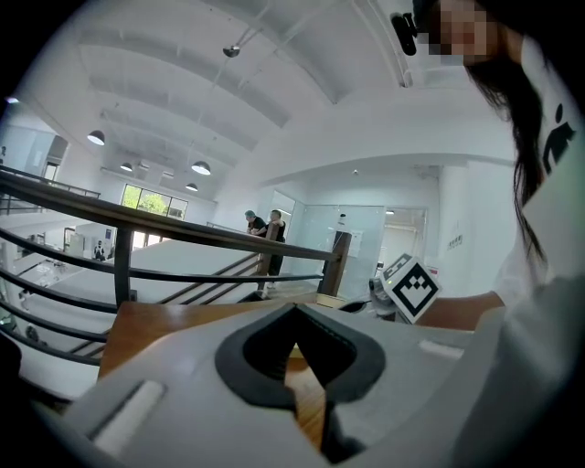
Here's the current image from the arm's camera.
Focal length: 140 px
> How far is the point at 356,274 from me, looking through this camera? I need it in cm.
286.8 cm or so.
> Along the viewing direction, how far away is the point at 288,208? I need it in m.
It's roughly 3.867 m from the lens.
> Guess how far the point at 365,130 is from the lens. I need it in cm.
Looks like 129.2 cm.
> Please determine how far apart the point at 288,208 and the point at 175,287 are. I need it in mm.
It comes to 3153 mm.
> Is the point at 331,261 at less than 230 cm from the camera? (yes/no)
Yes
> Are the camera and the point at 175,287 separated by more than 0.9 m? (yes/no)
Yes
